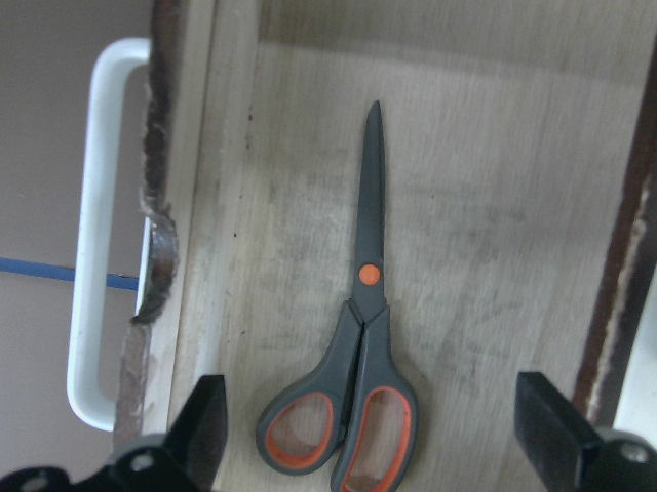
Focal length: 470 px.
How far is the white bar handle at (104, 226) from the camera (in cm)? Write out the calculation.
Physical size ≈ 15.7 cm
Edge pixels: (86, 422), (122, 39)
Size in the image = sqrt((122 - 86)^2 + (422 - 39)^2) = 385 px
Depth = focal length * physical size / size in the image = 470 * 15.7 / 385 = 19.2 cm
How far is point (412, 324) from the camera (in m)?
0.226
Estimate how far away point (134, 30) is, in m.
0.330
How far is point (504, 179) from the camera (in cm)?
21.7
